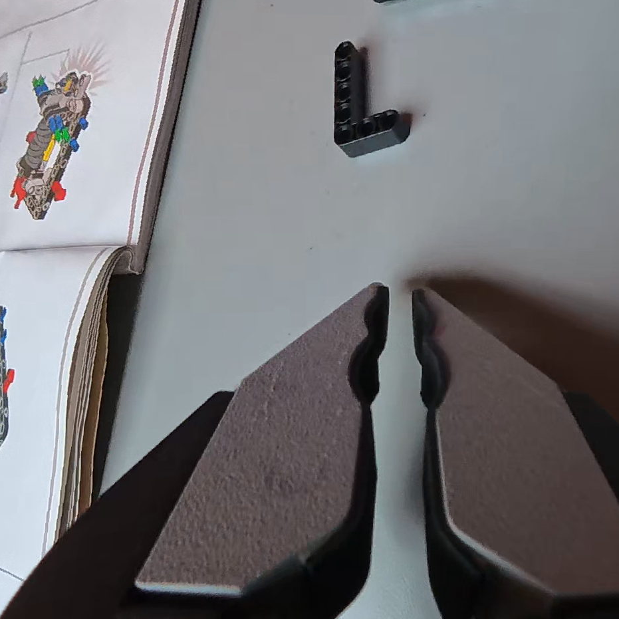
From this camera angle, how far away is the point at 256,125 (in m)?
0.21

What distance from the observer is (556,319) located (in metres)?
0.13

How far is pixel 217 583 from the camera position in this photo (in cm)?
6.6

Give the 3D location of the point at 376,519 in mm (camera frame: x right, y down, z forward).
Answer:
(20, 58, 141)

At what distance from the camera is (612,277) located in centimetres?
12.3

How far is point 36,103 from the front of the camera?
0.29 meters

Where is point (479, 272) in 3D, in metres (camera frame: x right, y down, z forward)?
(0.049, -0.010, 0.144)

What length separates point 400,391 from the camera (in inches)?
5.82

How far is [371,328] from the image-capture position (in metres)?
0.12

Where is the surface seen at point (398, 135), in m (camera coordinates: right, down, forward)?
(0.030, -0.053, 0.168)

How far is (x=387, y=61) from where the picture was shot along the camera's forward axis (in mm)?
183

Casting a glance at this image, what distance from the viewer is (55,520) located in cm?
19.7
